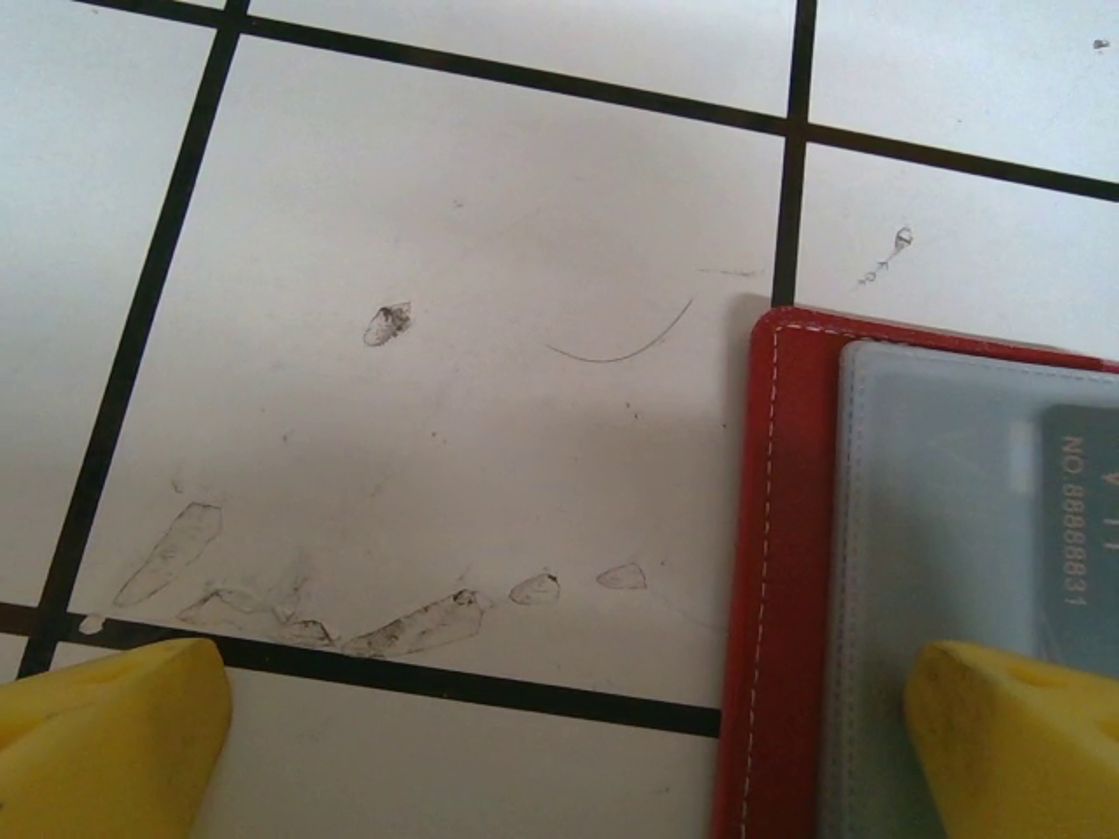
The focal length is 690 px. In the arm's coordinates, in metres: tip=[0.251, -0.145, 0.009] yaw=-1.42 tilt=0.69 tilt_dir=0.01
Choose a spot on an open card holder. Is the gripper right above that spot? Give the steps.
Open card holder: pixel (789, 577)
Going straight down, the gripper lands at: (561, 669)
Error right in the picture ≈ 0.033 m
Error up in the picture ≈ 0.013 m
Picture right, in the arm's axes = (cos(yaw), sin(yaw)) = (cos(-1.42), sin(-1.42)) = (0.150, -0.989)
Picture up, in the arm's axes = (-sin(yaw), cos(yaw)) = (0.989, 0.150)
Move = error right × picture right + error up × picture up = 0.033 × (0.150, -0.989) + 0.013 × (0.989, 0.150) = (0.018, -0.031) m
New position = tip + move = (0.251, -0.145) + (0.018, -0.031) = (0.269, -0.176) m
Length of the move = √(0.018² + (-0.031)²) = 0.036 m
Lined up (within 0.02 m)? 0.036 ≥ 0.02, so no
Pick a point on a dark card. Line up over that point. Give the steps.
Dark card: pixel (1081, 523)
Going straight down, the gripper lands at: (561, 669)
Error right in the picture ≈ 0.075 m
Error up in the picture ≈ 0.021 m
Picture right, in the arm's axes = (cos(yaw), sin(yaw)) = (cos(-1.42), sin(-1.42)) = (0.150, -0.989)
Picture up, in the arm's axes = (-sin(yaw), cos(yaw)) = (0.989, 0.150)
Move = error right × picture right + error up × picture up = 0.075 × (0.150, -0.989) + 0.021 × (0.989, 0.150) = (0.032, -0.071) m
New position = tip + move = (0.251, -0.145) + (0.032, -0.071) = (0.283, -0.216) m
Length of the move = √(0.032² + (-0.071)²) = 0.078 m
Lined up before the move (within 0.02 m)? 0.078 ≥ 0.02, so no
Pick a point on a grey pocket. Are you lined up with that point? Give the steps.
Grey pocket: pixel (945, 509)
Going straight down, the gripper lands at: (561, 669)
Error right in the picture ≈ 0.056 m
Error up in the picture ≈ 0.023 m
Picture right, in the arm's axes = (cos(yaw), sin(yaw)) = (cos(-1.42), sin(-1.42)) = (0.150, -0.989)
Picture up, in the arm's axes = (-sin(yaw), cos(yaw)) = (0.989, 0.150)
Move = error right × picture right + error up × picture up = 0.056 × (0.150, -0.989) + 0.023 × (0.989, 0.150) = (0.031, -0.052) m
New position = tip + move = (0.251, -0.145) + (0.031, -0.052) = (0.282, -0.197) m
Length of the move = √(0.031² + (-0.052)²) = 0.061 m
Lined up (within 0.02 m)? 0.061 ≥ 0.02, so no
